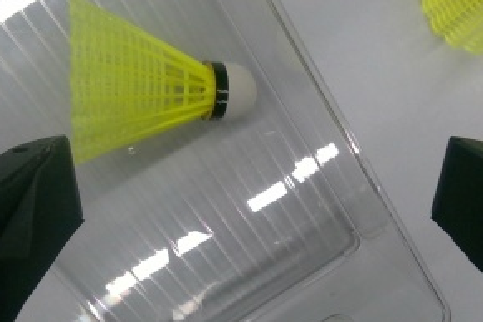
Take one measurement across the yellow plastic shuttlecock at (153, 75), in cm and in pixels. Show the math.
Actual size ≈ 7.2 cm
Edge pixels: (70, 79), (245, 71)
Size in the image = √((245 - 70)² + (79 - 71)²) = 175 px
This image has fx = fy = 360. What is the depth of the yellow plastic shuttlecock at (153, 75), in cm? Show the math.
Distance from the camera = focal length × actual size / size in the image = 360 × 7.2 / 175 = 14.8 cm
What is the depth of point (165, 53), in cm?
14.1
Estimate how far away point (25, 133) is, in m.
0.18
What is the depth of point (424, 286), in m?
0.23
